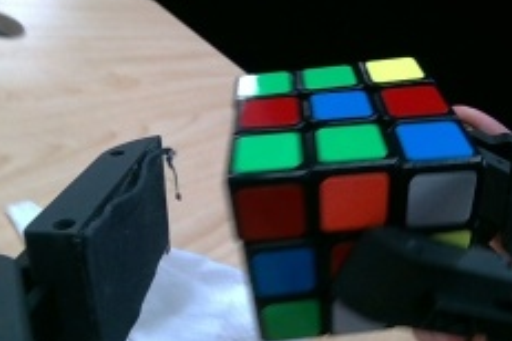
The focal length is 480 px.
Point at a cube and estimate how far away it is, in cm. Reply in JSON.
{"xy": [351, 193], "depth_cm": 10.7}
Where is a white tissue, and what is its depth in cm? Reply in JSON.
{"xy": [196, 326], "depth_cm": 25.7}
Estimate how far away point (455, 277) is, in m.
0.108
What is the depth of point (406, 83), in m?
0.135
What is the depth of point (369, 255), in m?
0.109
